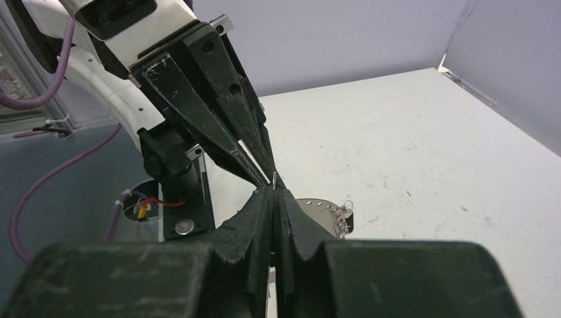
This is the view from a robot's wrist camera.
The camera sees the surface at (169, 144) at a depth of 413mm.
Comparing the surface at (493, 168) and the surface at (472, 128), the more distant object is the surface at (472, 128).
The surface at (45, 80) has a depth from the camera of 591mm.
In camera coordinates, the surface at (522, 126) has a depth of 680mm.
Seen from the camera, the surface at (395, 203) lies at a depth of 506mm.
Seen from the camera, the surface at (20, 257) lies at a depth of 439mm.
